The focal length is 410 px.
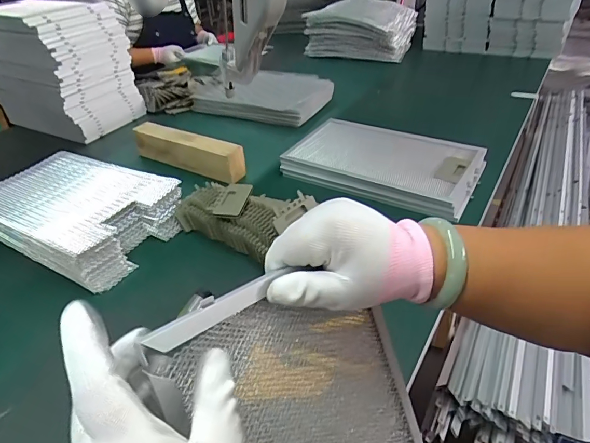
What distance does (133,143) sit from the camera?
943 mm

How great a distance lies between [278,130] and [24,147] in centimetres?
68.1

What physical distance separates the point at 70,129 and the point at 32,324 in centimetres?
59.4

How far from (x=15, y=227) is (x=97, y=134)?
0.431m

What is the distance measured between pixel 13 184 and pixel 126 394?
0.720 metres

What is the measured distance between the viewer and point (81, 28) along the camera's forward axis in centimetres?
95.2

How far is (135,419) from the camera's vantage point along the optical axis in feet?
0.602

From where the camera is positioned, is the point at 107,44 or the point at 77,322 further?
the point at 107,44

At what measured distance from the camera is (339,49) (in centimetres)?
136.7

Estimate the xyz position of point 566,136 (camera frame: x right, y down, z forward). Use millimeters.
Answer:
(695, -217, 1073)

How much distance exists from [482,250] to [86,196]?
60.9 cm

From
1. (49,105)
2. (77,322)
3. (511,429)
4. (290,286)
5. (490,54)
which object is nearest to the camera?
(77,322)

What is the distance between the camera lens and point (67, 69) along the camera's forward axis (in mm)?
901

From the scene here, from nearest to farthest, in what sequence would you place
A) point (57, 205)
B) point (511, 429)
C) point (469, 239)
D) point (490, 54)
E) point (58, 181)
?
point (469, 239), point (511, 429), point (57, 205), point (58, 181), point (490, 54)

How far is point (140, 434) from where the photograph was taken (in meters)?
0.182

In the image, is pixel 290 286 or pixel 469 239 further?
pixel 469 239

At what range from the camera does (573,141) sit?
1.076 m

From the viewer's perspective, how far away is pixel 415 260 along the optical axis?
293mm

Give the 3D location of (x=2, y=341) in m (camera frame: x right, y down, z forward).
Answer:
(-0.372, 0.153, 0.516)

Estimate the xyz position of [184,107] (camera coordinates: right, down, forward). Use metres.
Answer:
(-0.304, -0.313, 1.118)

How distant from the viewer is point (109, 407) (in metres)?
0.180

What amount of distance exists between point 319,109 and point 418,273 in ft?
2.883

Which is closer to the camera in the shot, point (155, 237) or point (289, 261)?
point (289, 261)
